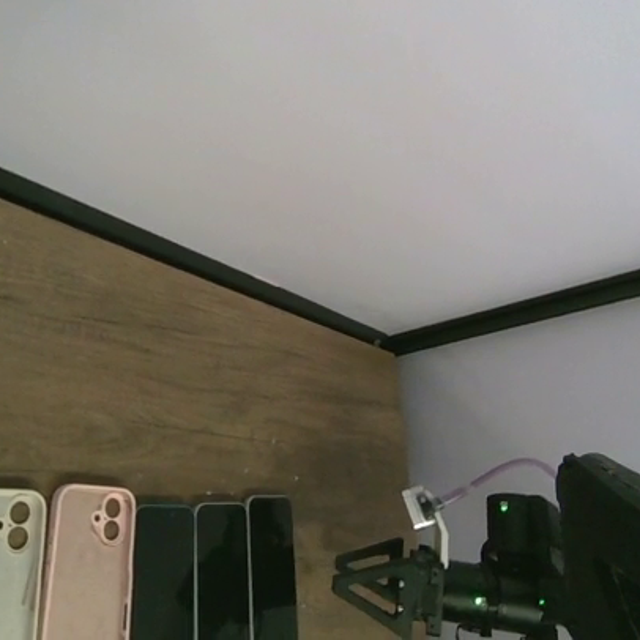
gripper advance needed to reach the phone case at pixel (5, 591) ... 22.6 cm
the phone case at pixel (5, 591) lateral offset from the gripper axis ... left: 18.3 cm
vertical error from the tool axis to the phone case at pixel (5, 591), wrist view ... down: 32.2 cm
